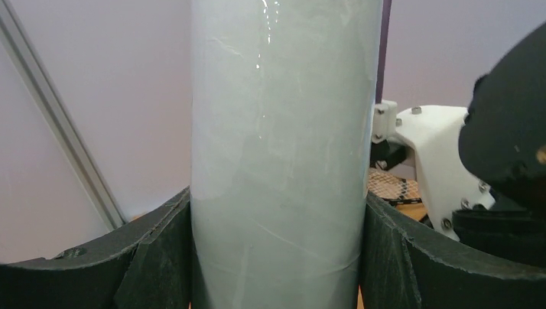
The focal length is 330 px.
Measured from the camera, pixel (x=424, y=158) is 16.2 cm away.
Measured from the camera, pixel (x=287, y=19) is 8.3 cm away.
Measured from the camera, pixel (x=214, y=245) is 9.9 cm away.
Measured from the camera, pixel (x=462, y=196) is 16.6 cm away.
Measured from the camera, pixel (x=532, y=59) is 8.8 cm away.
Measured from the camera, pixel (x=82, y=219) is 60.8 cm away.
